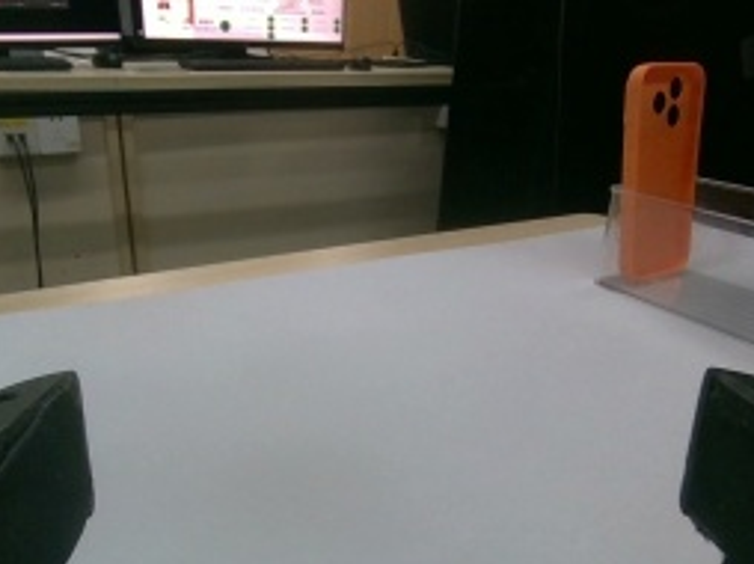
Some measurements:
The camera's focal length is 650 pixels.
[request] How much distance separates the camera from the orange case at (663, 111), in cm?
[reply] Roughly 45.0 cm.
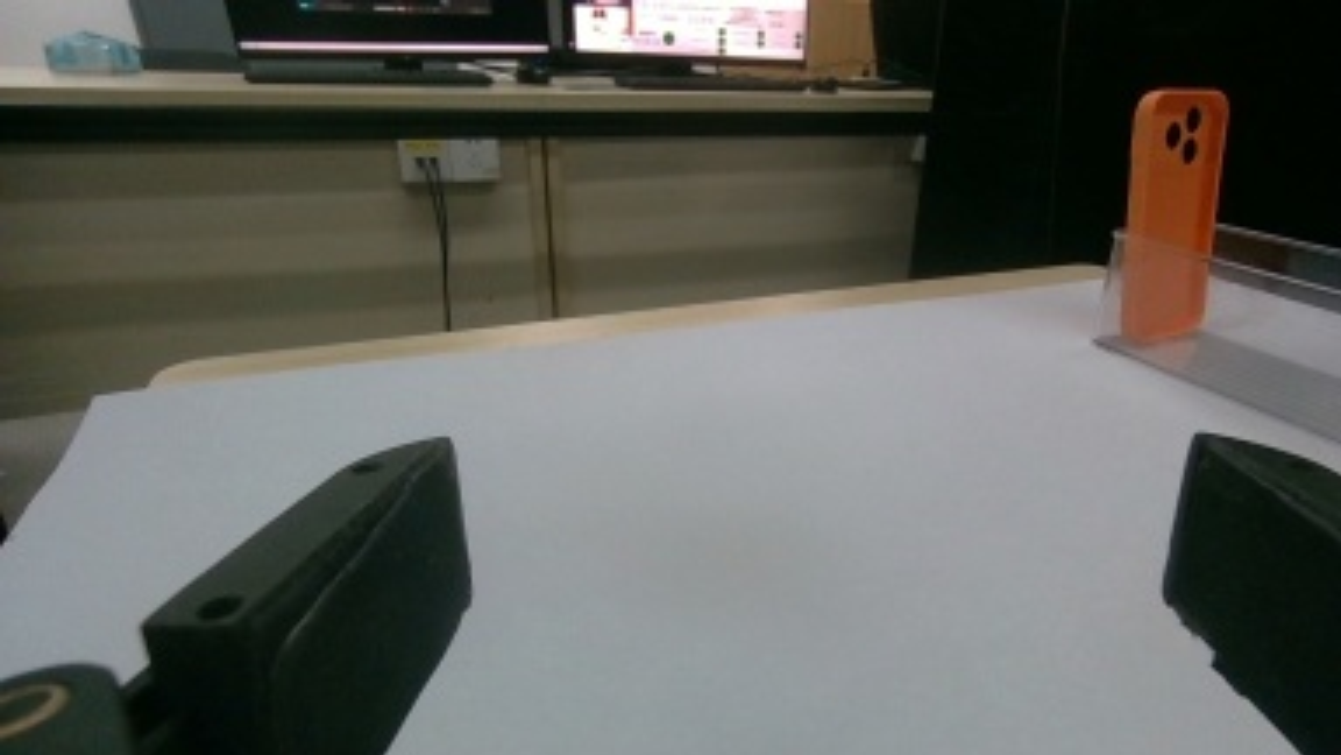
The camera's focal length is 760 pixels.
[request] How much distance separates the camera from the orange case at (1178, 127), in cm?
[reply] Roughly 45.9 cm.
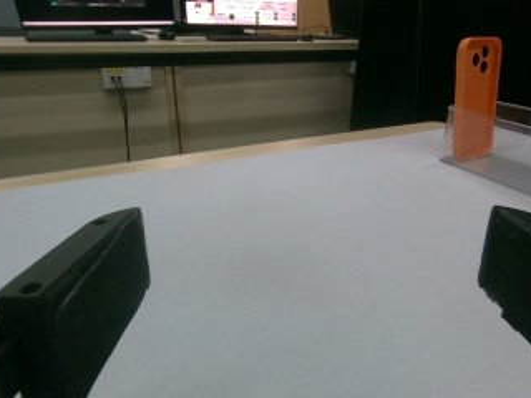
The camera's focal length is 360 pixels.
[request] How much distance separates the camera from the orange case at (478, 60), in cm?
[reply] Roughly 45.2 cm.
